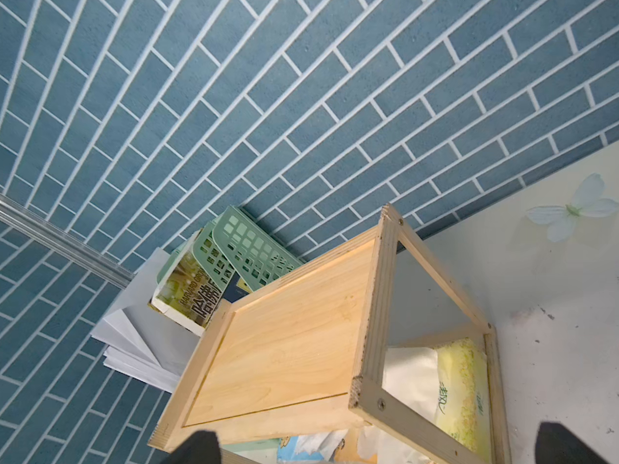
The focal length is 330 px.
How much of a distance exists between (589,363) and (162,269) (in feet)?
2.61

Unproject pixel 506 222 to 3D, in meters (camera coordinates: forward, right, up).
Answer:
(0.484, 0.316, 0.014)

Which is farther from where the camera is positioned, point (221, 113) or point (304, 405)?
point (221, 113)

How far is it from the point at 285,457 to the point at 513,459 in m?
0.28

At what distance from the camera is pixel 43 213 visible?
2.863 ft

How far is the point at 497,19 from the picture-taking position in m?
0.40

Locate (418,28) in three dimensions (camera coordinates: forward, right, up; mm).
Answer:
(427, 146, 249)

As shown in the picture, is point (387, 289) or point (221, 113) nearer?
point (387, 289)

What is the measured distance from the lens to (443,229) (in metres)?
0.62

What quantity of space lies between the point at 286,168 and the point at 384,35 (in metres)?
0.27

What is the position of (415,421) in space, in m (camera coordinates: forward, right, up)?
(0.217, 0.075, -0.124)

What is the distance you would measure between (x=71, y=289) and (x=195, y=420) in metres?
0.66

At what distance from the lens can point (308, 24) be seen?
0.47 metres

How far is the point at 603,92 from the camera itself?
1.335ft

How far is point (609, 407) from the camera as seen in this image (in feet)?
0.84

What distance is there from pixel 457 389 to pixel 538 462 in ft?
0.85

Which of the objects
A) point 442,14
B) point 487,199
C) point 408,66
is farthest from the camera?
point 487,199

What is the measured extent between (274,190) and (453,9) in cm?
40.3

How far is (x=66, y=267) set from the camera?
2.941 feet

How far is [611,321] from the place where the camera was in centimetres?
29.4

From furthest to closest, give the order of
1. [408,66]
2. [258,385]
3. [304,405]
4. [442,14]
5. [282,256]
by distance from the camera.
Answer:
[282,256] > [408,66] > [442,14] > [258,385] > [304,405]

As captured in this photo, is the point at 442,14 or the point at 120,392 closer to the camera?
the point at 442,14

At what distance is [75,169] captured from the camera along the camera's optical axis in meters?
0.76
